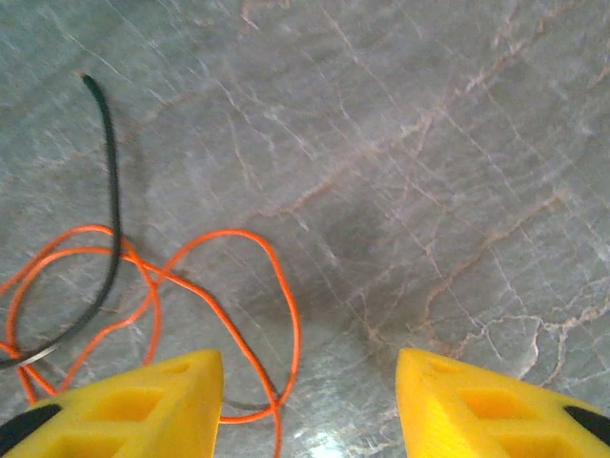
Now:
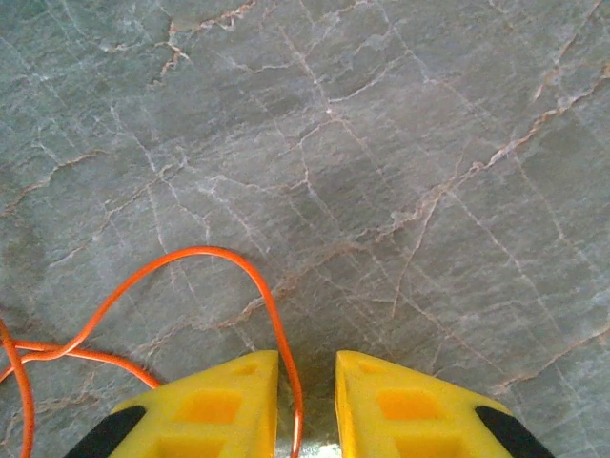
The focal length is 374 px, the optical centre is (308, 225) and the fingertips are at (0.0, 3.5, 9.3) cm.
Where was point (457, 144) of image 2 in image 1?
[444, 77]
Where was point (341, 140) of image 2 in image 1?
[364, 77]
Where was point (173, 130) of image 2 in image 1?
[246, 74]
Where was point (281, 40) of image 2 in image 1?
[321, 13]
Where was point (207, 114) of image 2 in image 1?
[270, 63]
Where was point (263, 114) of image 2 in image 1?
[310, 62]
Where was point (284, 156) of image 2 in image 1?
[325, 90]
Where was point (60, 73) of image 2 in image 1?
[166, 41]
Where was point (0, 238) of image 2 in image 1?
[119, 158]
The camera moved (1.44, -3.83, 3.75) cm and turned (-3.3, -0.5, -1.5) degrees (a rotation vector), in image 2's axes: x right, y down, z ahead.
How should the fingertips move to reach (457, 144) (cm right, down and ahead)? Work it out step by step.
In image 1: (444, 77)
Lens distortion: small
Without the rotation = (444, 77) rotated by (3.3, 0.5, 1.5) degrees = (455, 55)
Parallax in y = 55 − 144 = -89 px
Pixels from centre = 55 − 225 = -170 px
Depth = (focal length × move down − pixels from centre × move ahead) / parallax = (374 × (-3.83) − (-170) × 3.75) / (-89) = (-1432.42 − (-637.5)) / (-89) = -794.92 / (-89) = 8.9 cm
Right of the camera = (x − centre x) × depth / focal length = (457 − 308) × 8.9 / 374 = 3.5 cm
Down from the camera = (y − centre y) × depth / focal length = (144 − 225) × 8.9 / 374 = -1.9 cm
Offset = (right, down, depth) − fingertips = (3.5, -1.9, 8.9) − (0.0, 3.5, 9.3) = (3.5, -5.4, -0.4) cm
Between the fingers? no
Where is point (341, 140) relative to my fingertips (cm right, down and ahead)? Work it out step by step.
In image 1: (364, 77)
Lens distortion: small
Without the rotation = (364, 77) rotated by (3.3, 0.5, 1.5) degrees = (373, 53)
Parallax in y = 53 − 140 = -87 px
Pixels from centre = 53 − 225 = -172 px
Depth = (focal length × move down − pixels from centre × move ahead) / parallax = (374 × (-3.83) − (-172) × 3.75) / (-87) = (-1432.42 − (-645)) / (-87) = -787.42 / (-87) = 9.1 cm
Right of the camera = (x − centre x) × depth / focal length = (341 − 308) × 9.1 / 374 = 0.8 cm
Down from the camera = (y − centre y) × depth / focal length = (140 − 225) × 9.1 / 374 = -2.1 cm
Offset = (right, down, depth) − fingertips = (0.8, -2.1, 9.1) − (0.0, 3.5, 9.3) = (0.8, -5.6, -0.2) cm
Between the fingers? no
